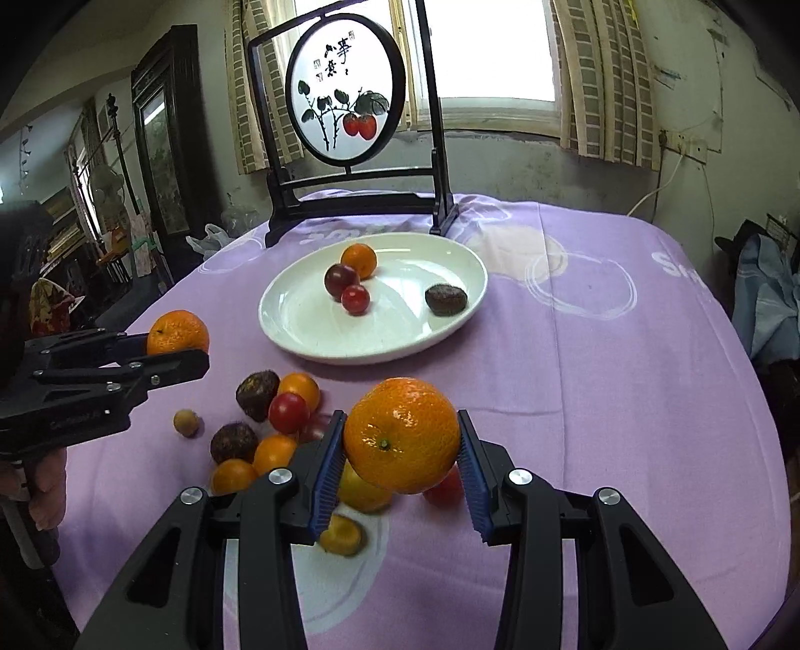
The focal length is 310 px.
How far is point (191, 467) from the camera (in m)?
0.207
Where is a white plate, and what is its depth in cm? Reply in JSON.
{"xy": [304, 321], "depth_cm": 33.2}
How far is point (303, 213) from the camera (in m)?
0.577
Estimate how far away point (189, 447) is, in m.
0.223
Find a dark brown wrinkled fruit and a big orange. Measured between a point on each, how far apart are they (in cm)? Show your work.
Dark brown wrinkled fruit: pixel (234, 441), depth ≈ 20.6 cm
Big orange: pixel (401, 429), depth ≈ 9.6 cm
Difference across the image ≈ 13.9 cm
Depth difference = 20.6 − 9.6 = 11.0 cm
Total distance = √(difference across the image² + depth difference²) = √(13.9² + 11.0²) = 17.7 cm
